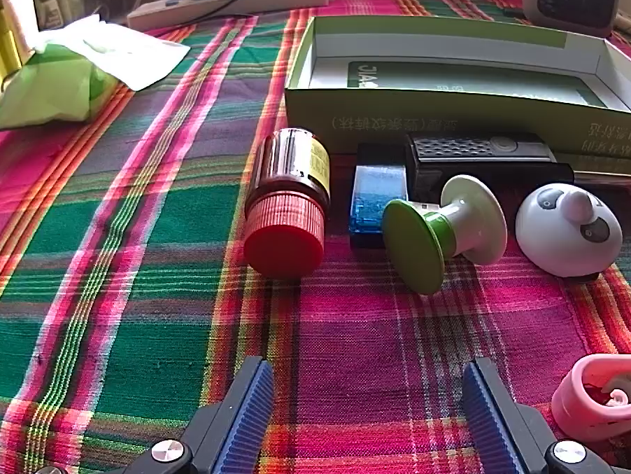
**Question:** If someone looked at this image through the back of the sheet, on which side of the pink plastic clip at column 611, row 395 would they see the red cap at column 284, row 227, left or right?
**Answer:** right

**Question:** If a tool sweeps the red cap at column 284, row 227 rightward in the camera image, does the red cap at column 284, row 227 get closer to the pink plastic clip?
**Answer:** yes

